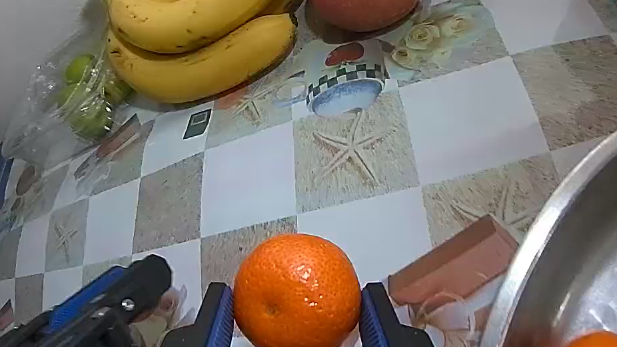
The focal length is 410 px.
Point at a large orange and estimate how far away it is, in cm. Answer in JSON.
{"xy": [295, 285], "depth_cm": 10.9}
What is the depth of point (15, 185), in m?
0.45
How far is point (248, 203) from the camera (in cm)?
23.7
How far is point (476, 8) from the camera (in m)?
0.22
